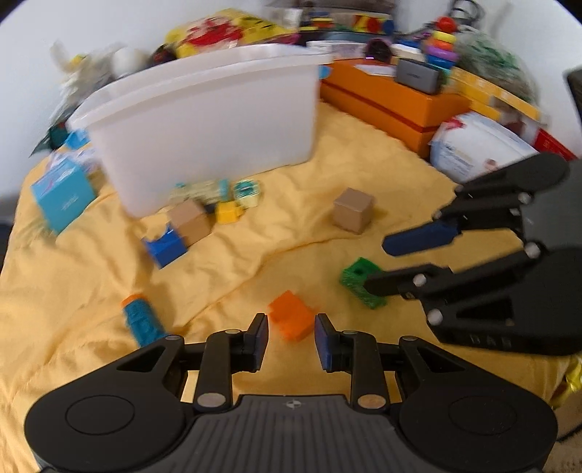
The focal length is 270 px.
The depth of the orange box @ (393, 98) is 13.0 inches.
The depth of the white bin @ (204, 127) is 9.1 inches.
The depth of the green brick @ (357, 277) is 7.9 inches.
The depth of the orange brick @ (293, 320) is 7.2 inches.
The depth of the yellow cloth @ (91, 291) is 8.1 inches.
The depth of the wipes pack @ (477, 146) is 10.2 inches.
